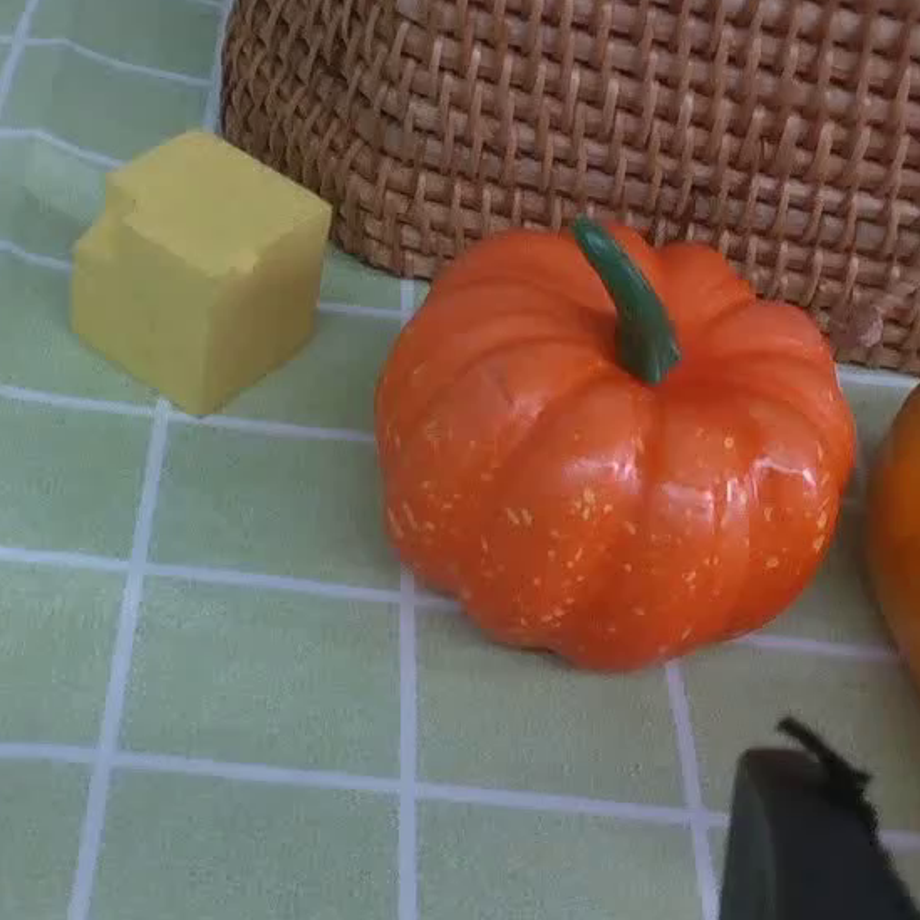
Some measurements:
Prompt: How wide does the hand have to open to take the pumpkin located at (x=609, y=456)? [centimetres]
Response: 8 cm

